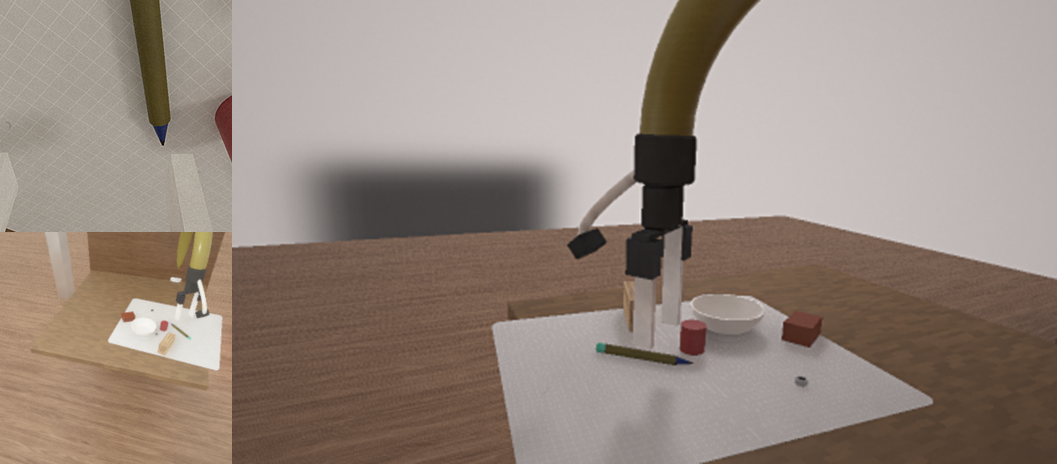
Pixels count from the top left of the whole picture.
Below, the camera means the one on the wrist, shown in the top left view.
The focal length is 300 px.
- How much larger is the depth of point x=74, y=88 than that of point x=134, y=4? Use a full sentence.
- Relative to the camera, point x=74, y=88 is deeper than point x=134, y=4 by 4 cm.
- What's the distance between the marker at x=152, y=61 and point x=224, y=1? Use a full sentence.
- The distance separating the marker at x=152, y=61 and point x=224, y=1 is roughly 4 cm.
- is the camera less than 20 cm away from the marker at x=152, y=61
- yes
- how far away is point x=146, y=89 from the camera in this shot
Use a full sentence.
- The camera is separated from point x=146, y=89 by 15 cm.
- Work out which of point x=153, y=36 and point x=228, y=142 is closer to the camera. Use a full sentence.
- In the depth comparison of point x=153, y=36 and point x=228, y=142, the closer one is point x=153, y=36.
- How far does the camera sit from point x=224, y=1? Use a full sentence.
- The distance between the lens and point x=224, y=1 is 13 cm.
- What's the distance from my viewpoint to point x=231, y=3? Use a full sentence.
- The estimated depth of point x=231, y=3 from the camera is 13 cm.
